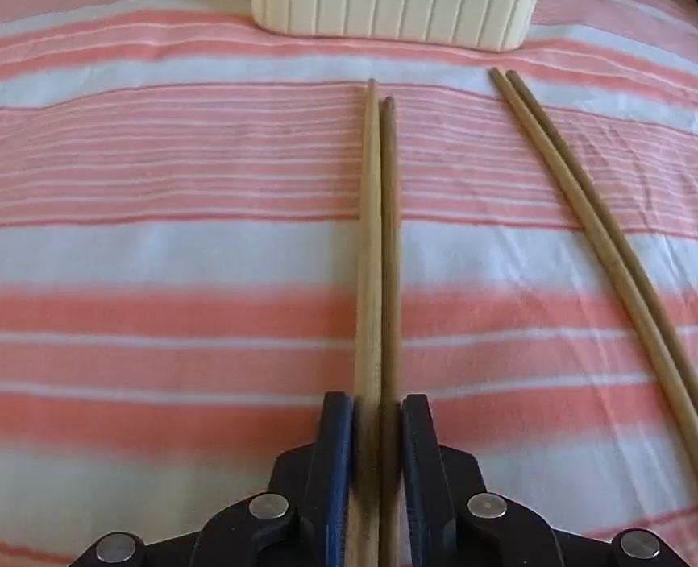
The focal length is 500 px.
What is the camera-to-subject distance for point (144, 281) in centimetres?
14.5

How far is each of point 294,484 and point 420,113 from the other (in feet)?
0.55

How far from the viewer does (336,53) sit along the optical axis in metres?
0.23

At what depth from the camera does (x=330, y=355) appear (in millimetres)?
137

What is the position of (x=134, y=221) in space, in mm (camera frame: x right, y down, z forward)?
(-74, -21, 159)

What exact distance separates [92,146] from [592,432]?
20.8 centimetres

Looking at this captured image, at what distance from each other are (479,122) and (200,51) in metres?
0.14

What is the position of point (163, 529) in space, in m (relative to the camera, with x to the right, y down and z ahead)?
(-0.046, 0.060, 0.105)

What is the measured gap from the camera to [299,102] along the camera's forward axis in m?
0.20

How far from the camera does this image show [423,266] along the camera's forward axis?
0.16 metres

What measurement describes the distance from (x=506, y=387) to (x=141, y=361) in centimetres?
10.3

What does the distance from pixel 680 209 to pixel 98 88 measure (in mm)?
280

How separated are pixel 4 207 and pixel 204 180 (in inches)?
3.27

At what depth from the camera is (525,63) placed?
24.9 cm

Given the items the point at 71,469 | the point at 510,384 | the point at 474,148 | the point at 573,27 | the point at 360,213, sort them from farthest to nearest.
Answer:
the point at 573,27 → the point at 474,148 → the point at 360,213 → the point at 510,384 → the point at 71,469

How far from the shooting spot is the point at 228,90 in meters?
0.21

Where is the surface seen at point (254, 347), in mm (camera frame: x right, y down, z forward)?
(-26, 18, 136)

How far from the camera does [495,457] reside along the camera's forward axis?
122 mm

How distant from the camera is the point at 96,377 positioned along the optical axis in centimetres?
12.6

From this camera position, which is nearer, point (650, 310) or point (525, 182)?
point (650, 310)

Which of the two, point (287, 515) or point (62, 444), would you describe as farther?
point (62, 444)

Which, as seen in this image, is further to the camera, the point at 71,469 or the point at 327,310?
the point at 327,310

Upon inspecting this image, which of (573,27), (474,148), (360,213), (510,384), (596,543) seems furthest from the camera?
(573,27)
